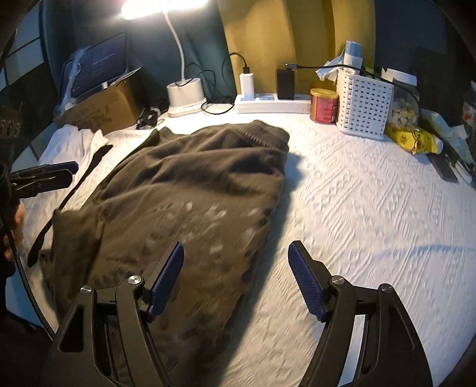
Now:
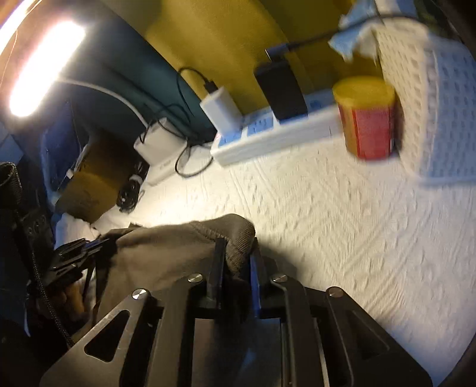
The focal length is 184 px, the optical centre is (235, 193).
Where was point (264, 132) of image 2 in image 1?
[269, 100]
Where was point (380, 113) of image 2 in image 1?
[328, 101]
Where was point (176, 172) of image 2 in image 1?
[202, 110]
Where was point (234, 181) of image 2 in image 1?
[247, 119]
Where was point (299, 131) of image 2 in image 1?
[287, 105]
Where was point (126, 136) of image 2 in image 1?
[159, 79]
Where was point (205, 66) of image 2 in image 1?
[249, 58]
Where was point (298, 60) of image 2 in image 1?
[297, 74]
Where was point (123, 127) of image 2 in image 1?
[159, 73]
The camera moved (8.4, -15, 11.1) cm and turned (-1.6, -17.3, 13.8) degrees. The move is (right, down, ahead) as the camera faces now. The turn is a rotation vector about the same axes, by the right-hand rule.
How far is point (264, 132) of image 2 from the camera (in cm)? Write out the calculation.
In image 1: (269, 100)
Lens distortion: too large to triangulate
Estimated depth ≈ 18.1 cm
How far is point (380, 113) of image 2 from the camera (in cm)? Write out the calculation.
In image 1: (328, 101)
Lens distortion: too large to triangulate
Estimated depth ≈ 8.8 cm
